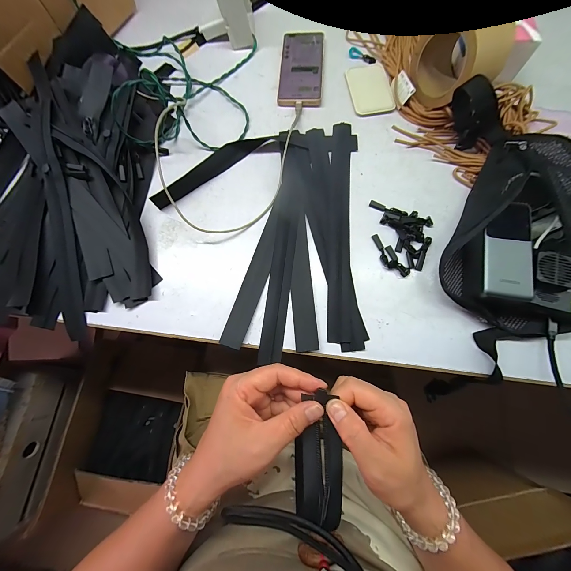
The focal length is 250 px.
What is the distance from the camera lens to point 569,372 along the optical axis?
331 mm

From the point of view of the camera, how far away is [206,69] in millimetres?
459

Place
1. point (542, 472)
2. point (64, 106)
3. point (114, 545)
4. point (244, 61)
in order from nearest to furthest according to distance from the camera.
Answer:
point (114, 545), point (64, 106), point (244, 61), point (542, 472)

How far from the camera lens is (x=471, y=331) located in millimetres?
331

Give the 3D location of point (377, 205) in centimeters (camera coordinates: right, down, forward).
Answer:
(14.0, -12.1, 37.9)

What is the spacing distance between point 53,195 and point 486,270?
1.935 feet

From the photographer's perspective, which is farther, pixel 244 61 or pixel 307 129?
pixel 244 61

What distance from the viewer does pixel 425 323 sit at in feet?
1.116

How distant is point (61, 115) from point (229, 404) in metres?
0.476

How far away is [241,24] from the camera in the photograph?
17.12 inches

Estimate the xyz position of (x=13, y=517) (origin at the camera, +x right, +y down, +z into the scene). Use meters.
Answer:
(-0.654, 0.559, 0.603)

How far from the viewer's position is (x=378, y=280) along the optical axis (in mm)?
353

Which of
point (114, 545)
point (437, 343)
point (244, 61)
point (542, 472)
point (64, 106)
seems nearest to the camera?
point (114, 545)

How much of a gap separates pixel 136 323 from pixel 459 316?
0.441 m

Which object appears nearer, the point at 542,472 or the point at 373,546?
the point at 373,546

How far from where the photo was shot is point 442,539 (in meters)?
0.201

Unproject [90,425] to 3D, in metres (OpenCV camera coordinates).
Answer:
(-0.534, 0.382, 0.685)

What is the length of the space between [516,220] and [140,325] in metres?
0.507

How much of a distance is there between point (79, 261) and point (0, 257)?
0.408ft

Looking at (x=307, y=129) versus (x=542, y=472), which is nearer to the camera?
(x=307, y=129)

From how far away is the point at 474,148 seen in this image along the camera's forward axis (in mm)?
397

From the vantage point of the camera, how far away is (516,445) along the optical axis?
36.17 inches

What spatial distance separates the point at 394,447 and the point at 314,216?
0.298 m
